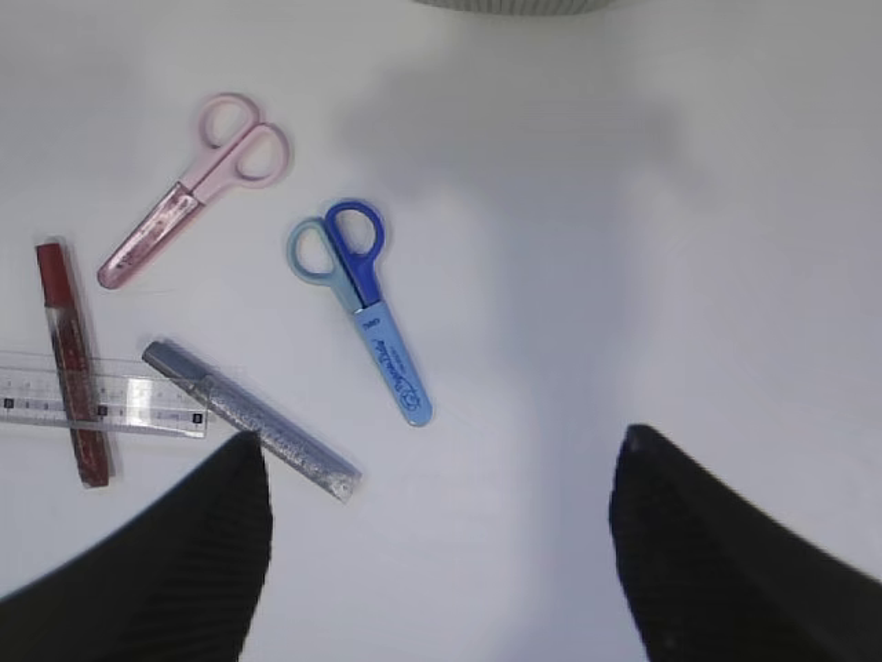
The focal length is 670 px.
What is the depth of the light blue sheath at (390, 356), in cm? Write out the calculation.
Actual size ≈ 6.7 cm
Edge pixels: (368, 308), (421, 424)
Size in the image = √((421 - 368)² + (424 - 308)²) = 128 px
Distance from the camera = focal length × actual size / size in the image = 670 × 6.7 / 128 = 35.1 cm
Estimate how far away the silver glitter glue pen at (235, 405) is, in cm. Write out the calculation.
Actual size ≈ 13.0 cm
Edge pixels: (148, 345), (353, 488)
Size in the image = √((353 - 148)² + (488 - 345)²) = 250 px
Distance from the camera = focal length × actual size / size in the image = 670 × 13.0 / 250 = 34.8 cm
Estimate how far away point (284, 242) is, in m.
0.36
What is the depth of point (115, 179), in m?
0.36
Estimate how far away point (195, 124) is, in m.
0.36
